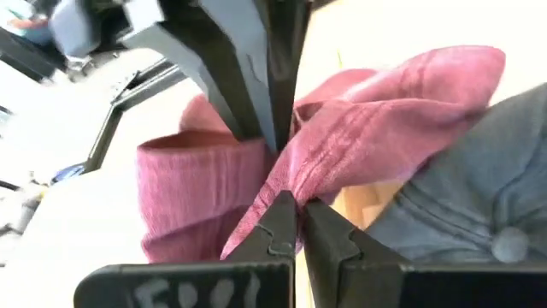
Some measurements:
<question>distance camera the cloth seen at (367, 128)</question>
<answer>0.108 meters</answer>
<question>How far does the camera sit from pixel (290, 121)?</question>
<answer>0.134 meters</answer>
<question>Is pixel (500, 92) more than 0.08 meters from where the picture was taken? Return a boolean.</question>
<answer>true</answer>
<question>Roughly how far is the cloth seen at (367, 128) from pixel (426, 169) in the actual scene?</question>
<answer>0.072 meters</answer>
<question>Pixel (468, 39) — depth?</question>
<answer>0.223 meters</answer>
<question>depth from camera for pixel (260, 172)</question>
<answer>0.128 meters</answer>
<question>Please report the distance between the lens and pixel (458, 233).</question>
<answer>0.146 meters</answer>
